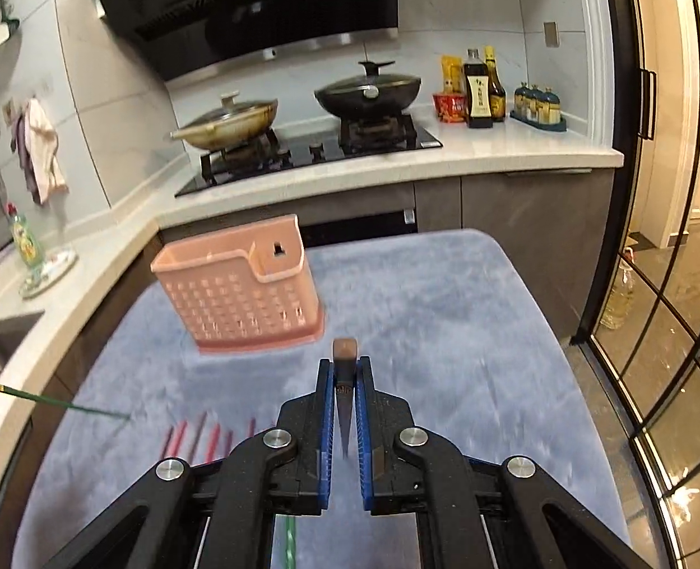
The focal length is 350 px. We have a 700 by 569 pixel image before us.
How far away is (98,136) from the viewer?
2.362 ft

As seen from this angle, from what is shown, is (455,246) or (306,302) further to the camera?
(455,246)

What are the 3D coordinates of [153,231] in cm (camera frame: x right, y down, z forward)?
(-51.1, -13.7, 79.4)

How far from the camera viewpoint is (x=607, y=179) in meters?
0.77

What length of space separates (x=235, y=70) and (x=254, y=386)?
1207 mm

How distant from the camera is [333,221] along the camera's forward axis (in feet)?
2.81

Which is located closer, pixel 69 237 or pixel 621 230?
pixel 69 237

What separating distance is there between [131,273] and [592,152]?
121.8cm

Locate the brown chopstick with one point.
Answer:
[345, 357]

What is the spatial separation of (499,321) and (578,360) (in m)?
1.08

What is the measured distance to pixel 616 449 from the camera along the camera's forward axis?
81.4cm

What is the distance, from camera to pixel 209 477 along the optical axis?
2.52 inches

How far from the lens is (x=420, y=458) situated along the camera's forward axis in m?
0.07

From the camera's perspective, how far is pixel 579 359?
3.776ft

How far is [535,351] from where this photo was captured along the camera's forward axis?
347 mm

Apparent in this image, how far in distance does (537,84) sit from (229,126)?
113.8 centimetres

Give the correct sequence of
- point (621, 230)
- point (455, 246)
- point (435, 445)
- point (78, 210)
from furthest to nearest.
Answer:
point (621, 230) → point (78, 210) → point (455, 246) → point (435, 445)

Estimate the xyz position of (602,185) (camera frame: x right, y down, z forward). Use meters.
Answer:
(0.733, -0.285, 0.782)
